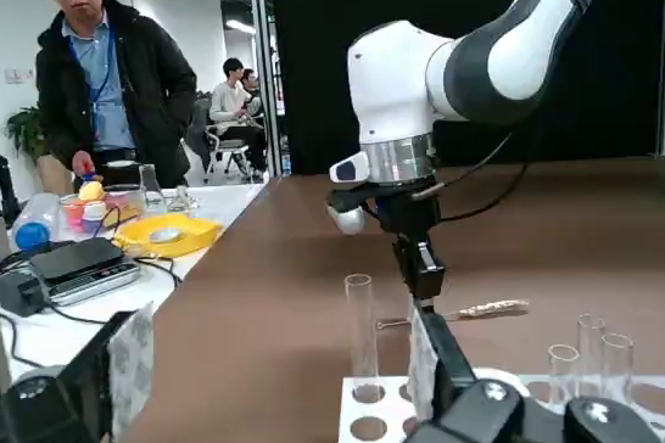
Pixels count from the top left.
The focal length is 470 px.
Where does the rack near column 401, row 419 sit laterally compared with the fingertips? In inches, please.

Something like 2.6 in to the right.

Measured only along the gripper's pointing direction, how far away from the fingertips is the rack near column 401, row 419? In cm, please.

Approx. 12.9 cm.

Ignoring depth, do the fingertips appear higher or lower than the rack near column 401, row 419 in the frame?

The fingertips are higher in the frame.

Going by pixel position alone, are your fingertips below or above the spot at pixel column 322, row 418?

In the photo, the fingertips are above the spot at pixel column 322, row 418.

